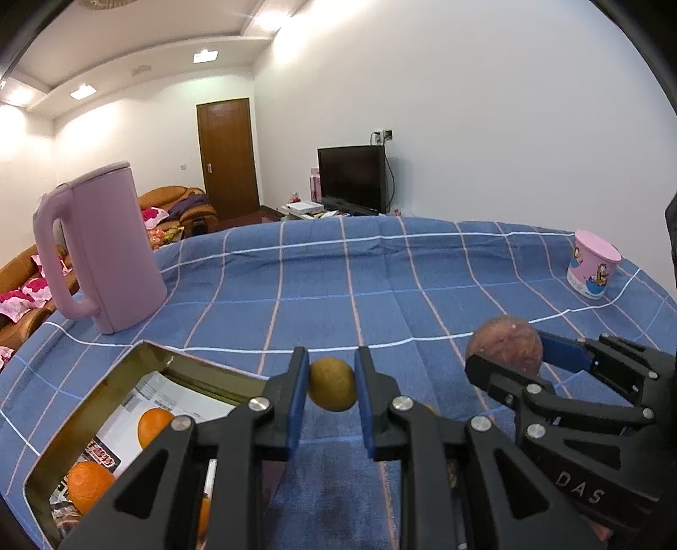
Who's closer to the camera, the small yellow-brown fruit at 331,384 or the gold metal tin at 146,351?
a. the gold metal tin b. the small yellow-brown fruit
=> b.
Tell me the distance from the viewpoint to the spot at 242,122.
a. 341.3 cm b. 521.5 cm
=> a.
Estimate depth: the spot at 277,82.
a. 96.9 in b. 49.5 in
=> a.
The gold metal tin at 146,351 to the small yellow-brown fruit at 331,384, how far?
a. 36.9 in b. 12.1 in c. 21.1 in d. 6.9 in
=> d.
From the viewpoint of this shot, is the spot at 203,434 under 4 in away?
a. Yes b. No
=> a.
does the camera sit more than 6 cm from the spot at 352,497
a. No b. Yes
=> b.
